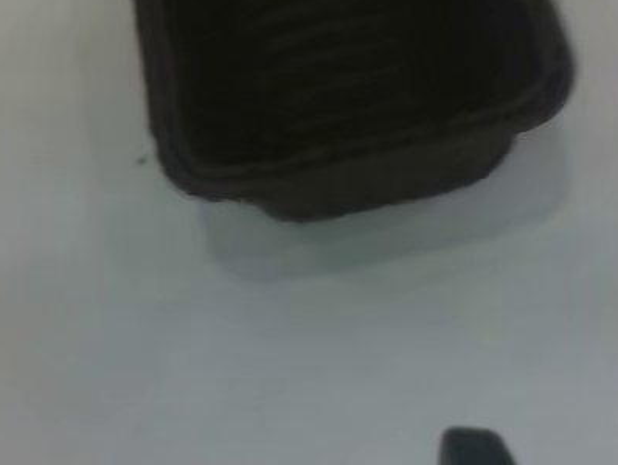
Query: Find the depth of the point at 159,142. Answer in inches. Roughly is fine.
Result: 17 inches
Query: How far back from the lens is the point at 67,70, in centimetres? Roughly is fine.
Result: 59 centimetres
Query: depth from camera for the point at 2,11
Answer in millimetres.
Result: 621 millimetres
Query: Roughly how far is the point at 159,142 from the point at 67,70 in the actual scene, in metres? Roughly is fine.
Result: 0.19 metres
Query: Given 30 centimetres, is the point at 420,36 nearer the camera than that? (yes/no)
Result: no
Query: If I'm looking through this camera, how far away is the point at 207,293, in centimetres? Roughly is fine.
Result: 51 centimetres
